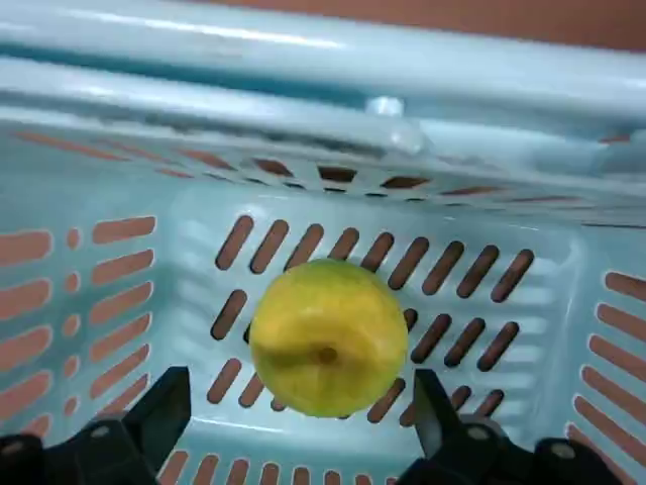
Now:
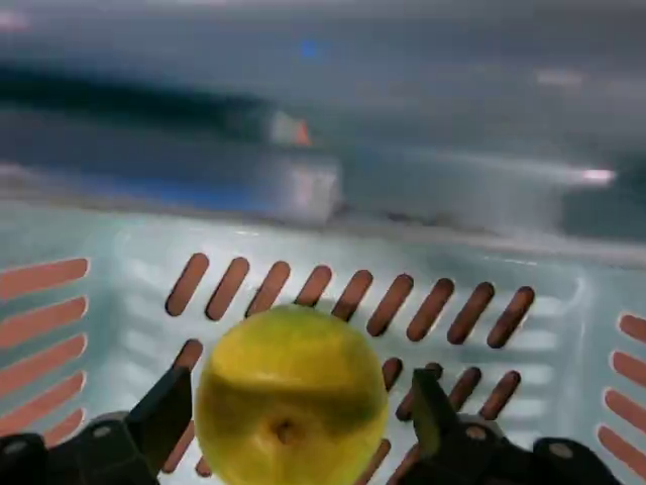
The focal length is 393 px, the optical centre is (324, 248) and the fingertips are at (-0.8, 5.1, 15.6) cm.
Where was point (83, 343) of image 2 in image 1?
[150, 288]
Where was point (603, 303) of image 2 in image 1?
[591, 264]
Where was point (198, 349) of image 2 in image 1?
[243, 297]
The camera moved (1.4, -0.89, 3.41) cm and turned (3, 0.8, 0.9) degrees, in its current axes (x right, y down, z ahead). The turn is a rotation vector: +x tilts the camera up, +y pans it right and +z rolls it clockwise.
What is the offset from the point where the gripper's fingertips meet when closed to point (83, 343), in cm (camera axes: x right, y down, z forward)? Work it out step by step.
Match in image 1: (150, 288)
Lens distortion: small
Without the rotation = (150, 288) rotated by (-3, -0.8, -0.9) degrees = (143, 312)
Disparity in x = 143 - 83 = 60 px
Pixels from centre = 143 - 324 = -181 px
Depth = (focal length × move right - pixels from centre × move ahead) / disparity = (393 × 1.4 - (-181) × 3.41) / 60 = (550.2 - (-617.21)) / 60 = 1167.41 / 60 = 19.5 cm
Right of the camera ≈ -12.1 cm
Down from the camera ≈ 4.8 cm
Offset = (right, down, depth) - fingertips = (-12.1, 4.8, 19.5) - (-0.8, 5.1, 15.6) = (-11.3, -0.3, 3.9) cm
Would closing now pinch that exact spot? no
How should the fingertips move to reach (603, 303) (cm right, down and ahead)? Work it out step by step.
Match in image 1: (591, 264)
Lens distortion: small
Without the rotation = (591, 264) rotated by (-3, -0.8, -0.9) degrees = (584, 280)
Disparity in y = 280 - 303 = -23 px
Pixels from centre = 280 - 248 = 32 px
Depth = (focal length × move down - pixels from centre × move ahead) / disparity = (393 × (-0.89) - 32 × 3.41) / (-23) = (-349.77 - 109.12) / (-23) = -458.89 / (-23) = 20.0 cm
Right of the camera = (x - centre x) × depth / focal length = (603 - 324) × 20.0 / 393 = 14.2 cm
Down from the camera = (y - centre y) × depth / focal length = (303 - 248) × 20.0 / 393 = 2.8 cm
Offset = (right, down, depth) - fingertips = (14.2, 2.8, 20.0) - (-0.8, 5.1, 15.6) = (15.0, -2.3, 4.4) cm
Would closing now pinch that exact spot? no
